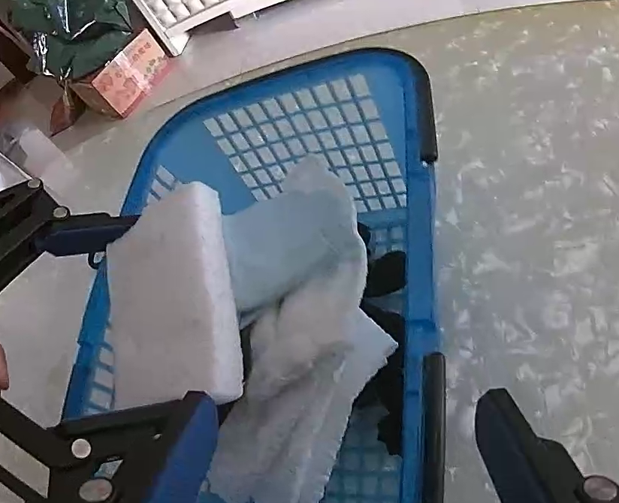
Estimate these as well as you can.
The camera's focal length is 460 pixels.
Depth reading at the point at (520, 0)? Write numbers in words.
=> one hundred eight centimetres
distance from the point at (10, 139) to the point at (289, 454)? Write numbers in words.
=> two hundred seventy-six centimetres
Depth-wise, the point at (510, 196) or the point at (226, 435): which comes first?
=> the point at (226, 435)
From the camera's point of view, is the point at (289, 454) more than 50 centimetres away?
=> no
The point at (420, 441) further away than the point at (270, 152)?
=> no
